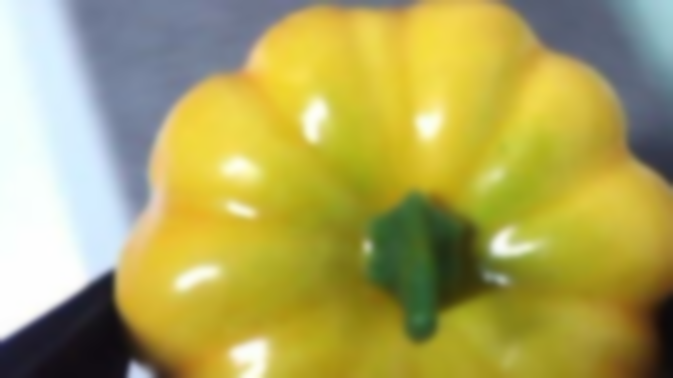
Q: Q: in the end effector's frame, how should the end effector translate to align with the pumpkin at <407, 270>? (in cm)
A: 0.0 centimetres to the right, 1.7 centimetres up
